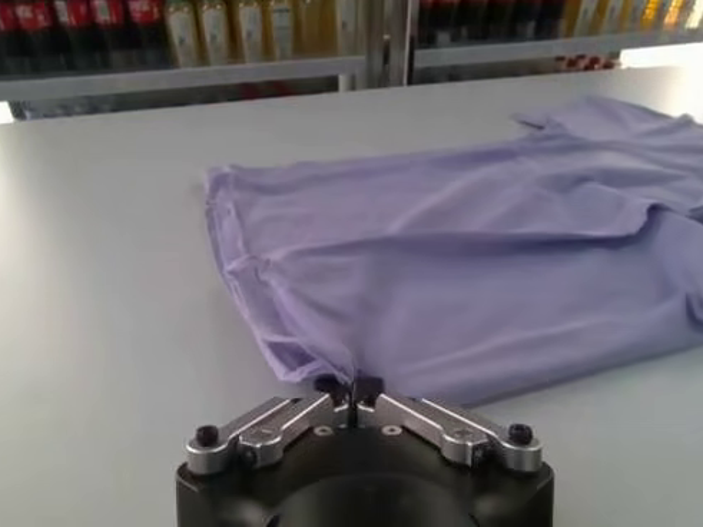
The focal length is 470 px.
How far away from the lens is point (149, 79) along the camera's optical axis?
99.9cm

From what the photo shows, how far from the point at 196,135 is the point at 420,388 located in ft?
1.262

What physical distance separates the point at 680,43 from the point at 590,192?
4.200ft

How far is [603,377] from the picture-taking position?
0.856ft

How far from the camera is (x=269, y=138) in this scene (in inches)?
19.69

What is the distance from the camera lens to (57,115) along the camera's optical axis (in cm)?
117.6

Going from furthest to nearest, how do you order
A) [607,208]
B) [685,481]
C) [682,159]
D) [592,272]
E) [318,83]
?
[318,83] → [682,159] → [607,208] → [592,272] → [685,481]

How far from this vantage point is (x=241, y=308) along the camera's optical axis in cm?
26.9

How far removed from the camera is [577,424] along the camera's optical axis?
0.750ft

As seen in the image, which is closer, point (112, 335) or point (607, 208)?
point (112, 335)

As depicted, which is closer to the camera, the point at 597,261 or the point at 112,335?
the point at 112,335

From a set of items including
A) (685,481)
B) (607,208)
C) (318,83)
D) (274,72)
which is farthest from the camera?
(318,83)

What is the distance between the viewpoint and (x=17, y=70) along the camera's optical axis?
947 millimetres

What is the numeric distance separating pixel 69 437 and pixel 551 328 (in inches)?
10.22

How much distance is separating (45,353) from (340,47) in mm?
1017

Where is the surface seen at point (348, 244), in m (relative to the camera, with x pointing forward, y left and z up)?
(0.315, 0.003, 0.013)

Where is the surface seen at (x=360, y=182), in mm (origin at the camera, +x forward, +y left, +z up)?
(408, -6, 69)

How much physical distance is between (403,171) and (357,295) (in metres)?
0.185

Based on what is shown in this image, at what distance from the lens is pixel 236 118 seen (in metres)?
0.546

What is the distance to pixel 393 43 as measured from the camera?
40.09 inches

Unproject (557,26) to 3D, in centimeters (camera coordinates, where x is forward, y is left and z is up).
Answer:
(124.1, -52.2, 60.2)

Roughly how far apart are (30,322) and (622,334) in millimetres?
346

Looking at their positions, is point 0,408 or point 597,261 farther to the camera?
point 597,261
